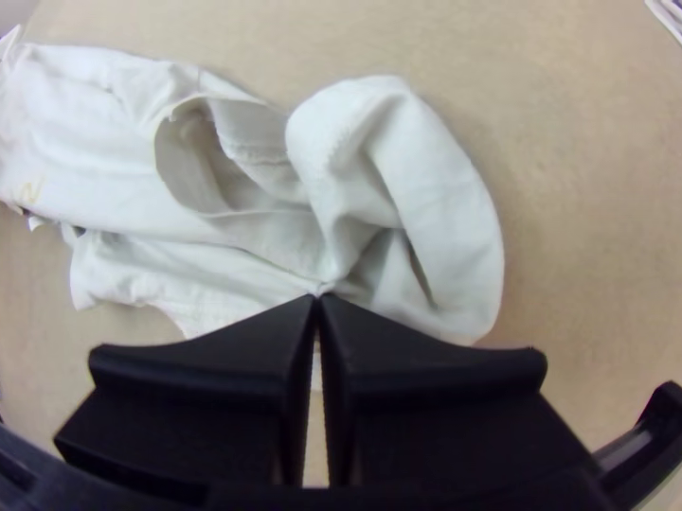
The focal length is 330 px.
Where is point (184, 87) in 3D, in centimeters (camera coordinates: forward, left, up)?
(13.2, 7.8, 8.2)

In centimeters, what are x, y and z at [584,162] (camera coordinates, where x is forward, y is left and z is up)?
(12.0, -11.9, 4.0)

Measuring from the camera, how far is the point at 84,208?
13.4 cm

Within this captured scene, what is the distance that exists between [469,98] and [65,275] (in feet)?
0.903

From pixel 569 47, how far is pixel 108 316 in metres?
0.316

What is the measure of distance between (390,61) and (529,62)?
0.076 metres

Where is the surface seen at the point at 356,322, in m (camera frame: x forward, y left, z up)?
(0.073, -0.004, -0.015)

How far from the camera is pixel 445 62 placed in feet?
0.440

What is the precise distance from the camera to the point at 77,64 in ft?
0.517

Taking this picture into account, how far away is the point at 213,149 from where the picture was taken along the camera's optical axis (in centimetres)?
12.4

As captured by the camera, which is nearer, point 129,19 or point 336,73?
point 336,73

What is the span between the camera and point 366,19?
14.3cm

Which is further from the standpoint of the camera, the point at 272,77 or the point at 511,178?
the point at 272,77

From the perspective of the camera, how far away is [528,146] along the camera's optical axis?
12.6 centimetres

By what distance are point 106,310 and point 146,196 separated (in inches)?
3.49

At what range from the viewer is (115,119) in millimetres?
135

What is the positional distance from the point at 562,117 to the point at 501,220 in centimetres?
6.5

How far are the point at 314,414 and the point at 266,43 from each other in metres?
0.196

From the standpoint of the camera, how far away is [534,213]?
0.124 m

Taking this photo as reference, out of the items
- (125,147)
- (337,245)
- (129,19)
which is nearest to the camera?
(337,245)

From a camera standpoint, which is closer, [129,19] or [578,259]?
[578,259]

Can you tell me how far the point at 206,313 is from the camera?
12.8 centimetres

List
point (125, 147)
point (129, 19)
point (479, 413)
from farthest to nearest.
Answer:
1. point (129, 19)
2. point (125, 147)
3. point (479, 413)
